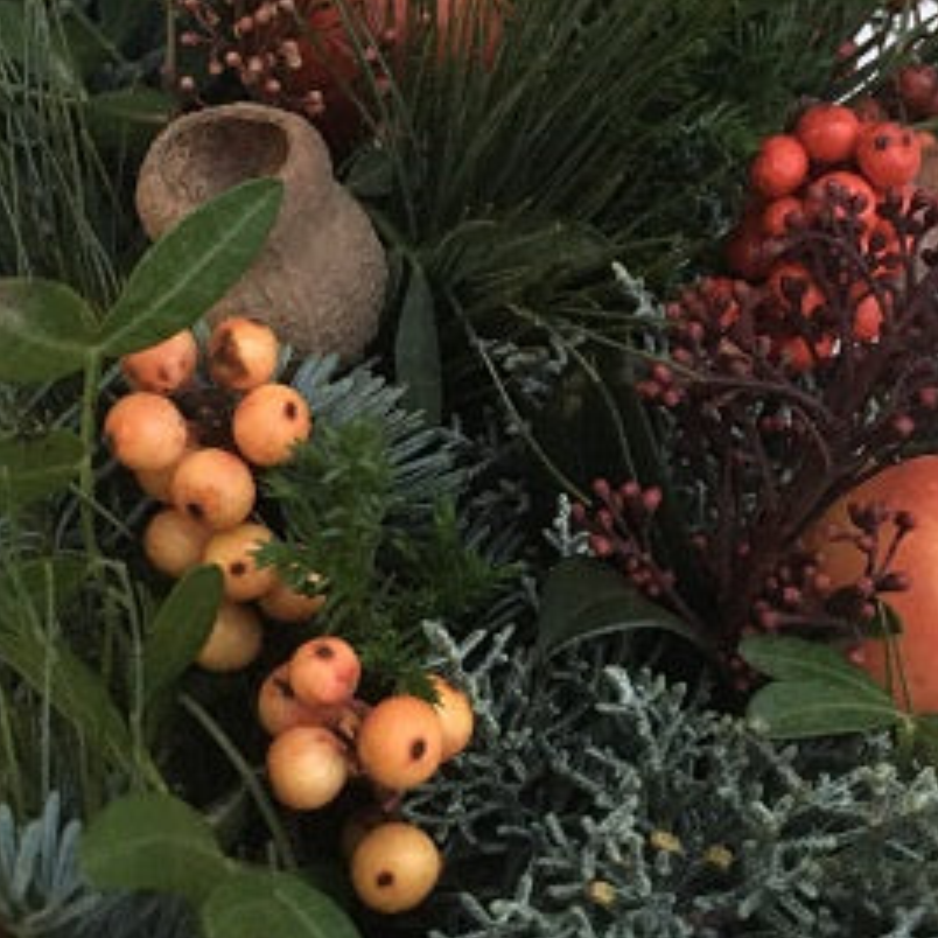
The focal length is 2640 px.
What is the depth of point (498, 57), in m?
0.411
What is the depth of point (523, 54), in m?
0.408
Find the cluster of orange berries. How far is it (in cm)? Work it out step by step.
Pixel: (215, 470)
Edge pixels: (187, 330), (243, 666)
Span in pixels = sqrt((243 - 187)^2 + (666 - 330)^2) = 341 px
True span: about 4.6 cm
Depth = focal length * true span / span in pixels = 2640 * 4.6 / 341 = 35.6 cm
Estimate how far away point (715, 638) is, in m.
0.386
